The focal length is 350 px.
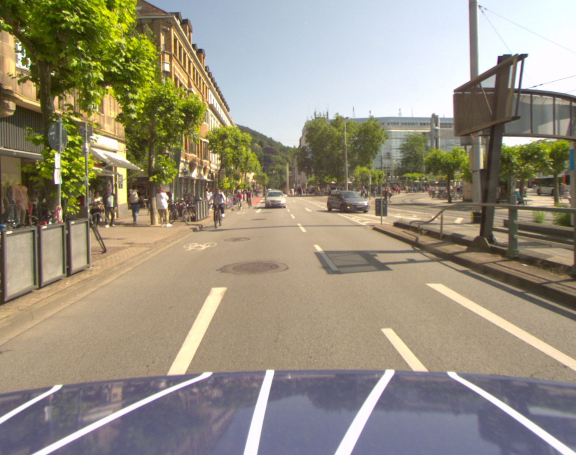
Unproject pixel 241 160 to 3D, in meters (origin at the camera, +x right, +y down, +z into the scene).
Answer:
(-5.18, -7.51, 38.51)

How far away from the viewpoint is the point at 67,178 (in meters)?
8.18

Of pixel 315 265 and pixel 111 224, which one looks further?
pixel 111 224

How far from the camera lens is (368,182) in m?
60.8

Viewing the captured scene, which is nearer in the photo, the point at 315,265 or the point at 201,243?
the point at 315,265

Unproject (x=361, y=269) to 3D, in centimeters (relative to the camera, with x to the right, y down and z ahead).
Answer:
(172, 96, 862)

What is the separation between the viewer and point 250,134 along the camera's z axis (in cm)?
3411

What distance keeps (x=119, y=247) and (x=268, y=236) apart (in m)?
5.86

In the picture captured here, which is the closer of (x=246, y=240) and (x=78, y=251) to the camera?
(x=78, y=251)

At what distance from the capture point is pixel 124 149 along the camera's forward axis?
1870cm

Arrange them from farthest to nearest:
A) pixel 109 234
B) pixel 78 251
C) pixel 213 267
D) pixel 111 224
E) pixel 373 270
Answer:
pixel 111 224 → pixel 109 234 → pixel 373 270 → pixel 213 267 → pixel 78 251

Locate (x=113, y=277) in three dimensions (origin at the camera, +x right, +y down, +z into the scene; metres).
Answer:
(-3.43, 0.96, 6.91)

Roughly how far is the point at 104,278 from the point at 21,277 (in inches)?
73.6

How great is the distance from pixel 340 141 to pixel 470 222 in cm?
6566

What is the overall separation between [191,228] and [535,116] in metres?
12.4

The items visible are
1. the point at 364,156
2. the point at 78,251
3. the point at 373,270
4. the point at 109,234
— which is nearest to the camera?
the point at 78,251

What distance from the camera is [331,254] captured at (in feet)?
34.1

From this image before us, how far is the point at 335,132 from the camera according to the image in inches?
2860

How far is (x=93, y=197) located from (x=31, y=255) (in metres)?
12.2

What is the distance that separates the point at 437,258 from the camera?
966 centimetres

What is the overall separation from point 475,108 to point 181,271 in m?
7.63

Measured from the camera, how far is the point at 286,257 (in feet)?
32.5

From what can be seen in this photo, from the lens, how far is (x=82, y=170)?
780 cm
